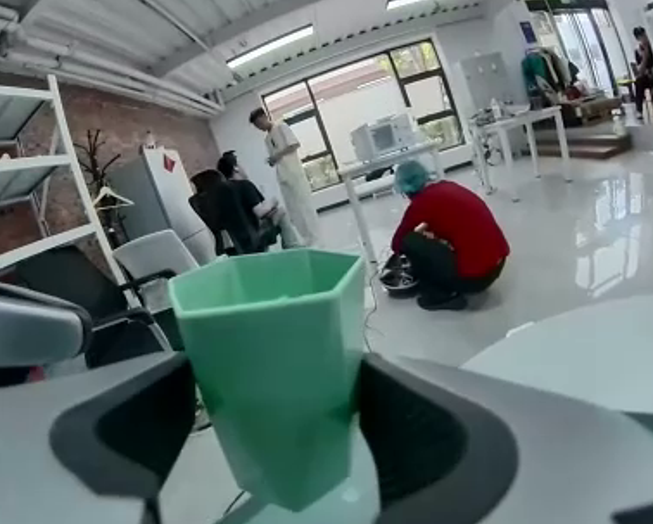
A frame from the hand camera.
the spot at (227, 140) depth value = 4.16 m.
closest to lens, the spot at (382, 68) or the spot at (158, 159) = The spot at (158, 159).
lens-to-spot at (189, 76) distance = 2.85 m.
